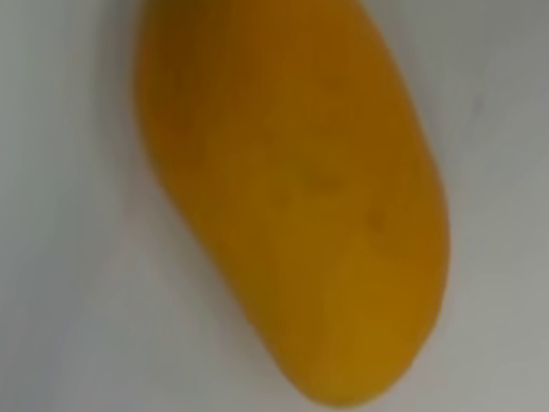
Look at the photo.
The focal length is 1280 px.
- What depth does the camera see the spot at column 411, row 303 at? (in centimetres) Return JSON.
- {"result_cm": 29.8}
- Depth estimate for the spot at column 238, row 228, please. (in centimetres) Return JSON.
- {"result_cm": 29.2}
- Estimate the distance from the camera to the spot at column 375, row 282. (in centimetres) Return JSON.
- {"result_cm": 29.2}
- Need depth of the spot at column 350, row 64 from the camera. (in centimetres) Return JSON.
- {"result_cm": 28.9}
